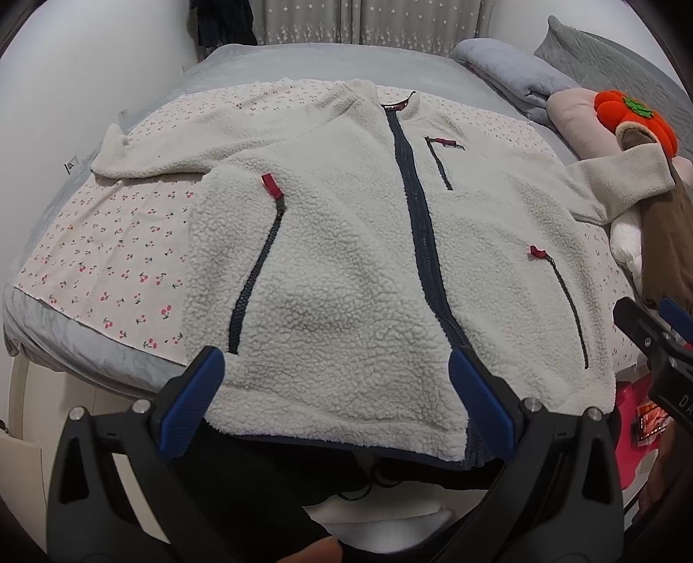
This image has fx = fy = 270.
how far away is the point at <370, 397> from the camera in this shot
Answer in a sentence.
The depth at the point at <370, 397> is 0.177 meters.

depth from camera for the chest pocket zipper at <439, 163>
Answer in a sentence.
The chest pocket zipper at <439, 163> appears at a camera distance of 0.379 meters.

Give me the depth of the point at <195, 289>. Answer in a sentence.
The camera is separated from the point at <195, 289> by 0.198 meters.

